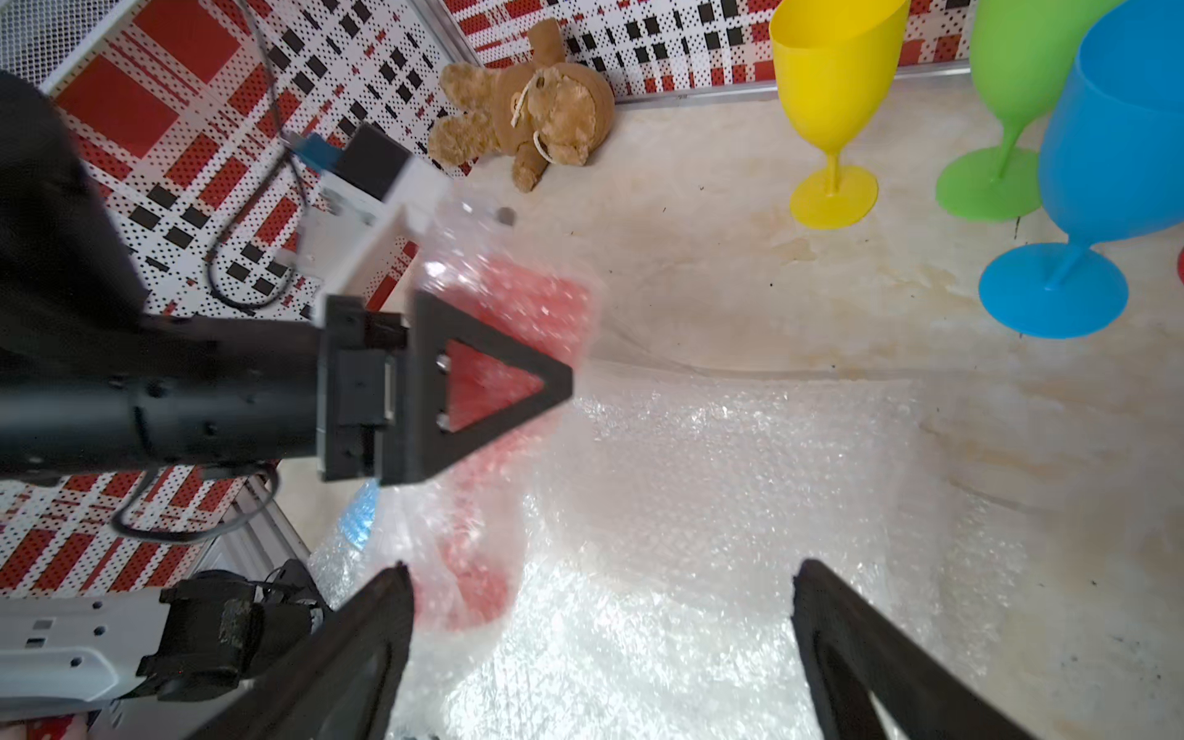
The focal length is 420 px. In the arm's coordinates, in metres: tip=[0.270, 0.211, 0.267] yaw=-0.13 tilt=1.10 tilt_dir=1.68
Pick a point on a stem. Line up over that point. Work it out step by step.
Stem: at (1067, 266)
Where the gripper would land: (752, 641)
Gap right in the picture ≈ 0.253 m
Gap up in the picture ≈ 0.204 m
Picture right, in the arm's axes = (cos(yaw), sin(yaw)) = (cos(-0.13), sin(-0.13)) = (0.992, -0.130)
Picture up, in the arm's axes = (-sin(yaw), cos(yaw)) = (0.130, 0.992)
Move = gap right × picture right + gap up × picture up = 0.253 × (0.992, -0.130) + 0.204 × (0.130, 0.992) = (0.277, 0.169) m
New position = tip + move = (0.270, 0.211) + (0.277, 0.169) = (0.547, 0.380) m
Distance to move = √(0.277² + 0.169²) = 0.324 m
Lined up before moving (within 0.02 m)? 0.324 ≥ 0.02, so no
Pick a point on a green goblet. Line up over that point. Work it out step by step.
Green goblet: at (1030, 34)
Where the gripper would land: (752, 641)
Gap right in the picture ≈ 0.216 m
Gap up in the picture ≈ 0.256 m
Picture right, in the arm's axes = (cos(yaw), sin(yaw)) = (cos(-0.13), sin(-0.13)) = (0.992, -0.130)
Picture up, in the arm's axes = (-sin(yaw), cos(yaw)) = (0.130, 0.992)
Move = gap right × picture right + gap up × picture up = 0.216 × (0.992, -0.130) + 0.256 × (0.130, 0.992) = (0.248, 0.226) m
New position = tip + move = (0.270, 0.211) + (0.248, 0.226) = (0.518, 0.437) m
Distance to move = √(0.248² + 0.226²) = 0.336 m
Lined up before moving (within 0.02 m)? 0.336 ≥ 0.02, so no
